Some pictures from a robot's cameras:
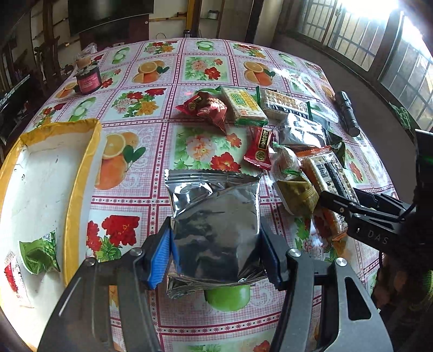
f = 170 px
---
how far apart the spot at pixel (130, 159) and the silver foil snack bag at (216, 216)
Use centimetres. Roughly 13.0 centimeters in a straight line.
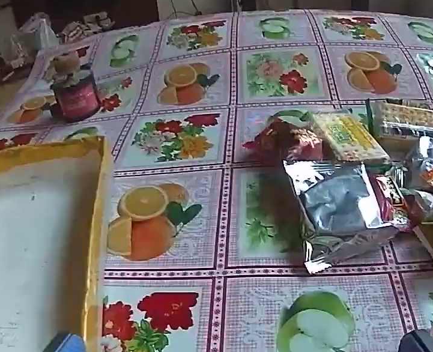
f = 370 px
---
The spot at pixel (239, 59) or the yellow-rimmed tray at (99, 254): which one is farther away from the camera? the spot at pixel (239, 59)
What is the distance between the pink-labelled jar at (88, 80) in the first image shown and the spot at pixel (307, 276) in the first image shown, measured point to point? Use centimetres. Roughly 42.6 centimeters.
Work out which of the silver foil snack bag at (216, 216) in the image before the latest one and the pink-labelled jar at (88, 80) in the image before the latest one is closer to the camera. The silver foil snack bag is the nearer one.
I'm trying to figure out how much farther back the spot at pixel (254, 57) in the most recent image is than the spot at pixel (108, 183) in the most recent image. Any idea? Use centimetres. The spot at pixel (254, 57) in the most recent image sits 19.4 centimeters further back.
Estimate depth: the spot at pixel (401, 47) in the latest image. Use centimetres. Close to 50.0 centimeters.
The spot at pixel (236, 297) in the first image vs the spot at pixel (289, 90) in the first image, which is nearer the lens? The spot at pixel (236, 297) in the first image is closest.
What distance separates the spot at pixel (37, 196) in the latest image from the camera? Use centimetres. Its depth is about 35.0 centimeters.
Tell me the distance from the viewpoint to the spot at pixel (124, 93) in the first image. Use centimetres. Somewhere near 25.0 centimeters.
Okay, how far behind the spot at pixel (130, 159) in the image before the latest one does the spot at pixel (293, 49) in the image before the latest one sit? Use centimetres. Around 103.0 centimeters deeper.
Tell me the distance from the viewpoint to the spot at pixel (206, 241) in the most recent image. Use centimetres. The camera is 27.7 centimeters from the spot at pixel (206, 241) in the most recent image.
